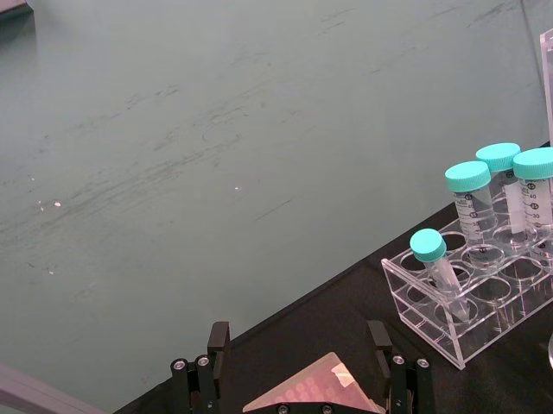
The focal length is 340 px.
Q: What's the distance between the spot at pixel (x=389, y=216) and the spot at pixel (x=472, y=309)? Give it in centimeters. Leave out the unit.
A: 55.7
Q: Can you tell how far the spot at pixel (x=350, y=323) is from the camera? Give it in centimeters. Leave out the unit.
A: 45.8
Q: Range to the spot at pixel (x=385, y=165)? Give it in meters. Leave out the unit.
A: 0.859
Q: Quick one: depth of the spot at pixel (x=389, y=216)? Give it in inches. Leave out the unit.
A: 35.6
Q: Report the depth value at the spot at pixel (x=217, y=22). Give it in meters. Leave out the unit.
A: 0.660
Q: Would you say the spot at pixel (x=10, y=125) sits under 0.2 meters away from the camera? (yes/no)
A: No
